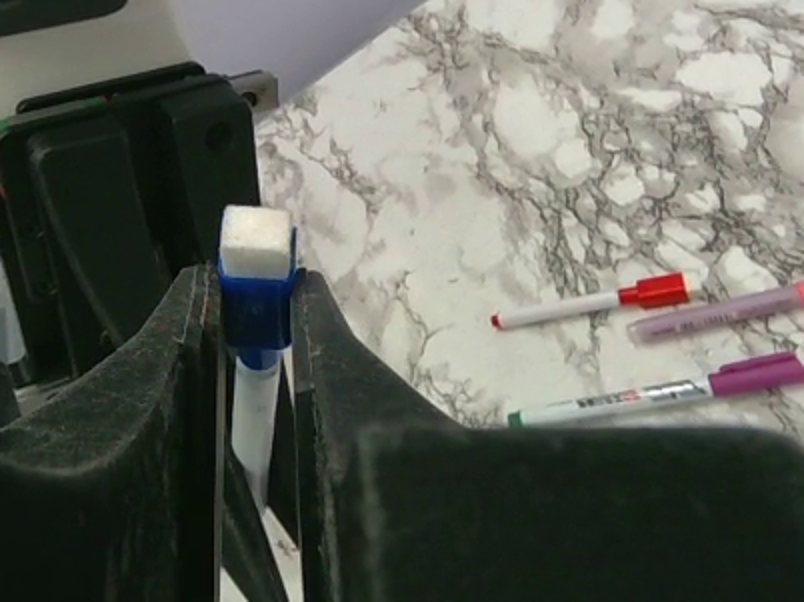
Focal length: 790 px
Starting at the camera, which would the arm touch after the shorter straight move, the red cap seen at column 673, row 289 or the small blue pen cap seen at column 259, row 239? the small blue pen cap
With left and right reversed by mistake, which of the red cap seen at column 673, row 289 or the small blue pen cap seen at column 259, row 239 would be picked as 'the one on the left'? the red cap
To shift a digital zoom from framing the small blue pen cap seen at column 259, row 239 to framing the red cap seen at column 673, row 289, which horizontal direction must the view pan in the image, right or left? right
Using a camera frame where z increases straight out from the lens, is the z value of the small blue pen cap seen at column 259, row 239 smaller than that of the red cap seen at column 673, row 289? yes
